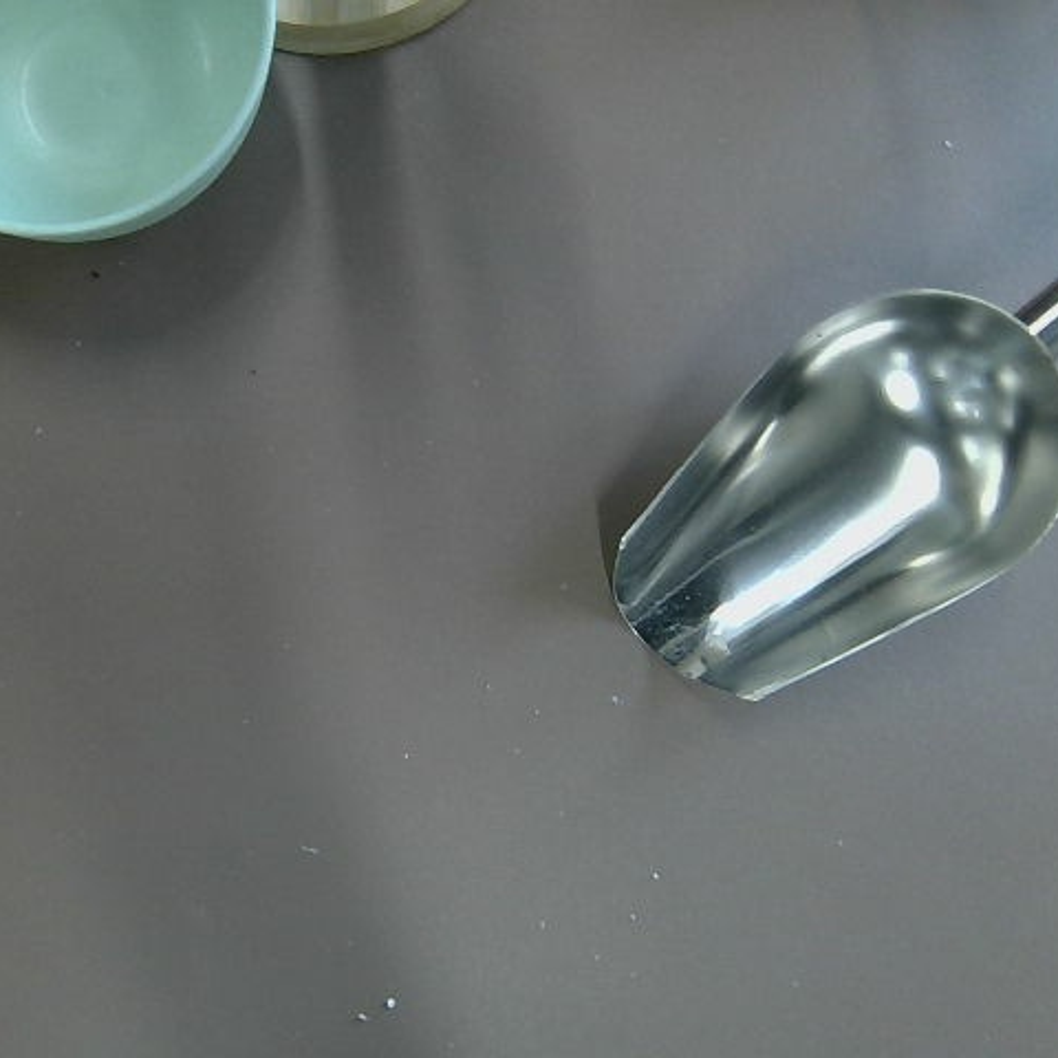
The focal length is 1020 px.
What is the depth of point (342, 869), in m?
0.355
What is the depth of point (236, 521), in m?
0.356
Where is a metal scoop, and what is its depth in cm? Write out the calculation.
Position in the image: (895, 461)
Edge pixels: (805, 337), (940, 607)
Apparent size = √((940 − 805)² + (607 − 337)²) = 302 px
Physical size ≈ 9.5 cm
Distance = focal length × physical size ÷ apparent size = 1020 × 9.5 ÷ 302 = 32.1 cm
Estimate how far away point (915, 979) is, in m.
0.351
